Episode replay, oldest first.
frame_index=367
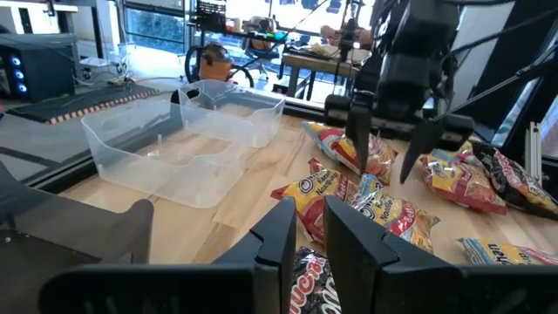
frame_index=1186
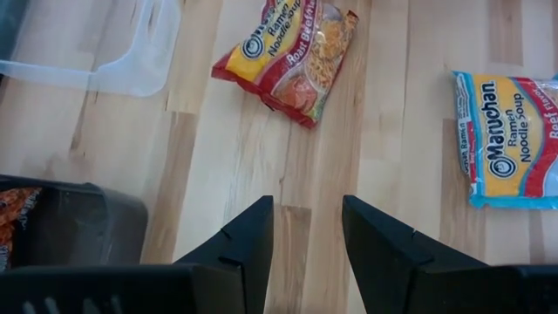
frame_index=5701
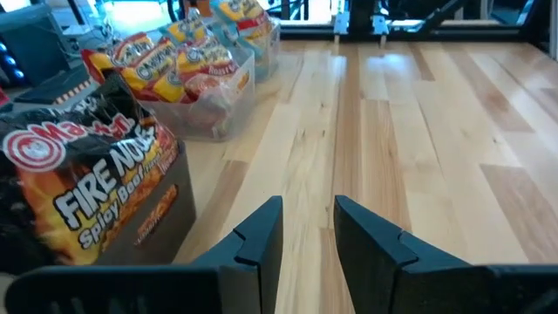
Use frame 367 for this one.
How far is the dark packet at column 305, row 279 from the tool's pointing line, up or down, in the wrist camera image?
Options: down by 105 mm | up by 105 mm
down by 105 mm
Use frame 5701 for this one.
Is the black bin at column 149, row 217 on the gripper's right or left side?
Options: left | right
left
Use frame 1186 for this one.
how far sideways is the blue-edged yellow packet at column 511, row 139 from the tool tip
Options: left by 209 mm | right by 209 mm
right by 209 mm
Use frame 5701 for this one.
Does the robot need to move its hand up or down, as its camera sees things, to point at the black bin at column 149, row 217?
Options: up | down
down
